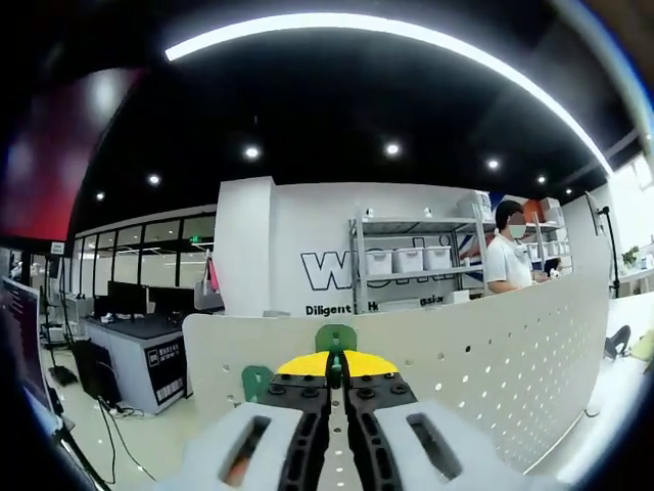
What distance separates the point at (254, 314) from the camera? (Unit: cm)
220.1 centimeters
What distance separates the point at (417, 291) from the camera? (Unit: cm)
252.6 centimeters
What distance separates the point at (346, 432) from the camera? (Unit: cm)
11.6 centimeters
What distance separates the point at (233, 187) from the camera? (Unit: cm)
247.7 centimeters
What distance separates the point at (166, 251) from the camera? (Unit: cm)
299.1 centimeters
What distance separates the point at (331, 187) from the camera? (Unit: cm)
283.1 centimeters
